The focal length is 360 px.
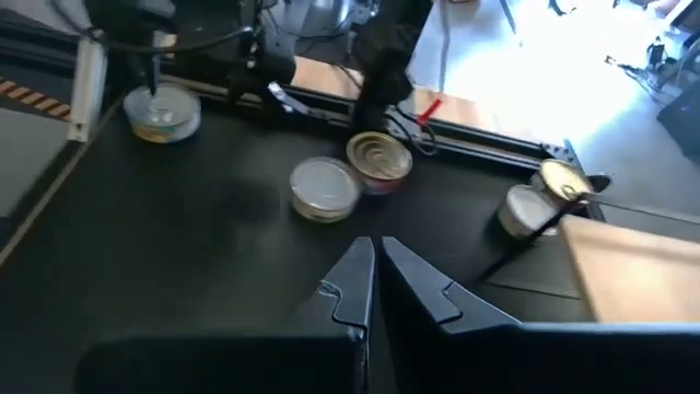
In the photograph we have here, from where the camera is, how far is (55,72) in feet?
1.590

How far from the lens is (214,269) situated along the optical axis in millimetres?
378

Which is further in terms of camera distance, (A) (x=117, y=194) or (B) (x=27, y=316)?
(A) (x=117, y=194)

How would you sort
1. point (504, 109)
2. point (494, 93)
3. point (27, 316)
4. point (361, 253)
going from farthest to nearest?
point (494, 93), point (504, 109), point (27, 316), point (361, 253)

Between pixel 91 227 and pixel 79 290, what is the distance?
0.071 meters

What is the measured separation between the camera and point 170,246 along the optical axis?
0.381 metres

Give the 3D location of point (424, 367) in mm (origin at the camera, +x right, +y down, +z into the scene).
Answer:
(14, 32, 66)

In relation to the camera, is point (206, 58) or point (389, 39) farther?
point (389, 39)

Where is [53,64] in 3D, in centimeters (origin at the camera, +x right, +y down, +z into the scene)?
(-41.4, -18.7, 49.3)

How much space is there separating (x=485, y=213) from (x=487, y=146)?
136 millimetres

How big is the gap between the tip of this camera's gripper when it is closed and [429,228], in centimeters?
38.5

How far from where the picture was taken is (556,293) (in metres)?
0.463

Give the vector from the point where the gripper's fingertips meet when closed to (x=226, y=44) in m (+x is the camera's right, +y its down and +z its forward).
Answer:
(-0.116, -0.151, 0.197)

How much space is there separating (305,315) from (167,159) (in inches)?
17.80

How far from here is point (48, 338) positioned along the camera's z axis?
30.6 cm

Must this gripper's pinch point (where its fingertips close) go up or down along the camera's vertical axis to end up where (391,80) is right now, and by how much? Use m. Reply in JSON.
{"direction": "up", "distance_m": 0.172}

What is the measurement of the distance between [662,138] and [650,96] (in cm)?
61.3

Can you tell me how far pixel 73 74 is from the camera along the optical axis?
0.490 m

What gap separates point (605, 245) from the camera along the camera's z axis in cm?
32.7

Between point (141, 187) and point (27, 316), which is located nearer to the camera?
point (27, 316)

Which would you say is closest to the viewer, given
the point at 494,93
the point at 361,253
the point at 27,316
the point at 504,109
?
the point at 361,253

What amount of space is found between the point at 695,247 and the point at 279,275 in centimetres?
43.0

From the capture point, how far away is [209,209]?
0.420 m

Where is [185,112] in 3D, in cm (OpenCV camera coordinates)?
(-21.7, -11.3, 47.2)

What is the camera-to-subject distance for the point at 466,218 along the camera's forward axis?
19.98 inches

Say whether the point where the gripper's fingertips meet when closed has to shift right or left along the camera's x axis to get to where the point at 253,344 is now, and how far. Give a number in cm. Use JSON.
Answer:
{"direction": "left", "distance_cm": 2.0}

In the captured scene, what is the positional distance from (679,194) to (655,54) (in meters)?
1.776
